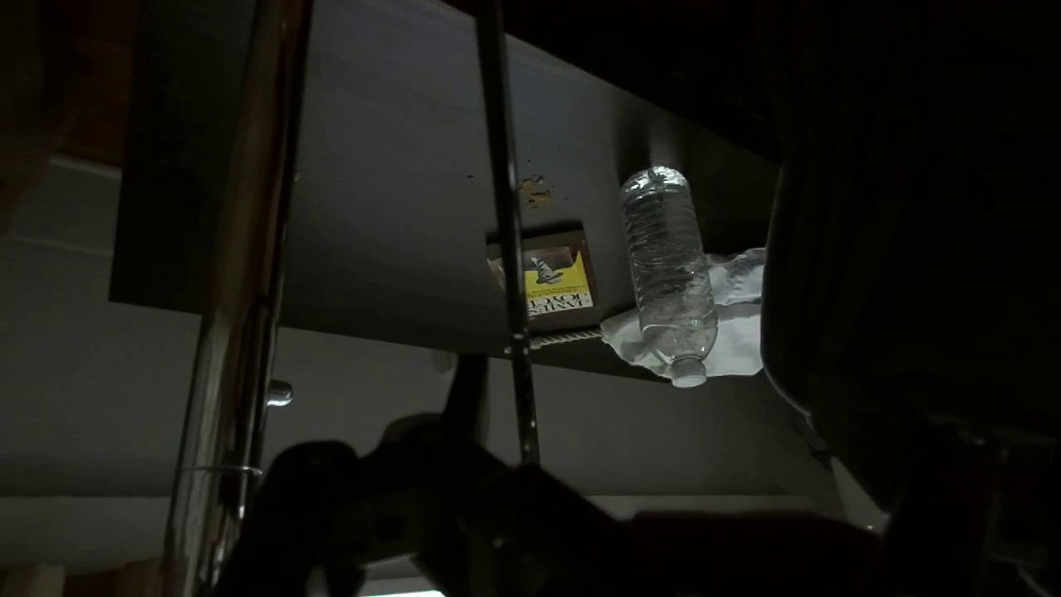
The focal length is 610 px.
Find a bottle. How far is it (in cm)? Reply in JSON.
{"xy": [665, 245], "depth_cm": 49.8}
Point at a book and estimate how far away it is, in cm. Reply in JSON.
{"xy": [558, 268], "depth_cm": 65.2}
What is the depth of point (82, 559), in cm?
84.4
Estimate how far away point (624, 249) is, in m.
0.660
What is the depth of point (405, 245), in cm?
62.6
